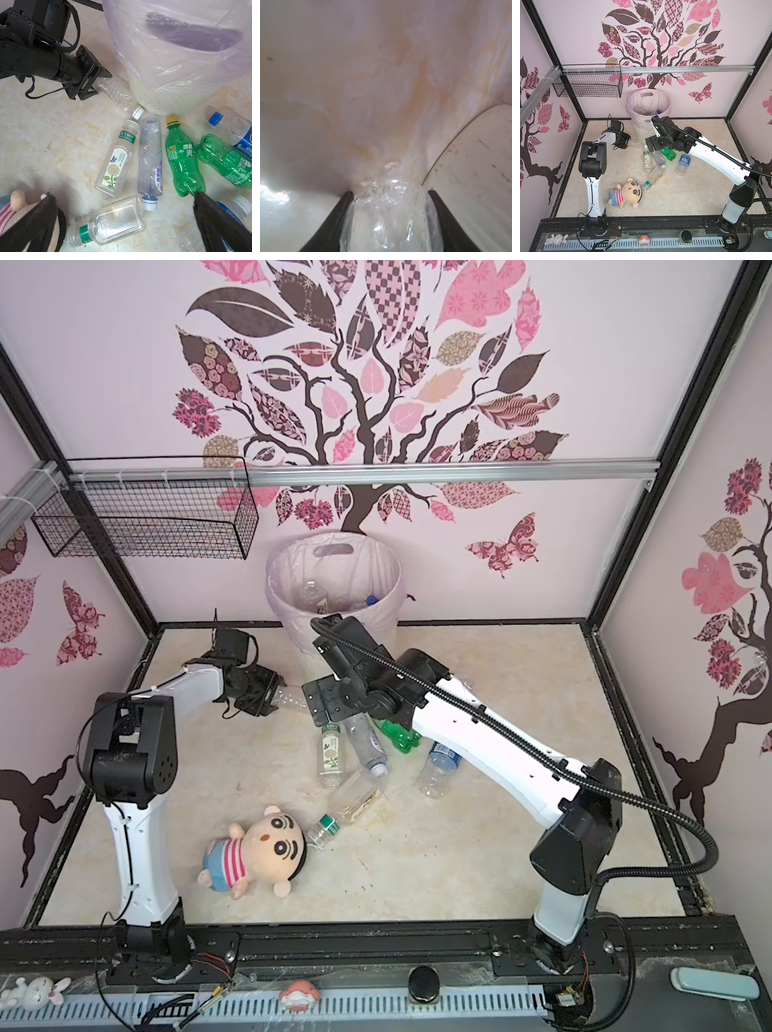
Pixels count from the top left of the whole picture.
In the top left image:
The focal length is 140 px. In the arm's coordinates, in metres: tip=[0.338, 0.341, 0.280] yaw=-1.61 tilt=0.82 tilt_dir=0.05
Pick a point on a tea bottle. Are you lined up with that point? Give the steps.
Tea bottle: pixel (116, 161)
Where the gripper would land if lowered vertically: (132, 181)
Offset right in the picture ~ -0.033 m
Offset up in the picture ~ 0.040 m
Picture right, in the arm's axes = (cos(yaw), sin(yaw)) = (cos(-1.61), sin(-1.61)) = (-0.039, -0.999)
Picture up, in the arm's axes = (-sin(yaw), cos(yaw)) = (0.999, -0.039)
Move = offset right * picture right + offset up * picture up = -0.033 * (-0.039, -0.999) + 0.040 * (0.999, -0.039) = (0.041, 0.031) m
Target = tip + move = (0.338, 0.341) + (0.041, 0.031) = (0.379, 0.372) m
Length of the move = sqrt(0.041**2 + 0.031**2) = 0.051 m
Lined up (within 0.02 m)? 0.051 >= 0.02, so no
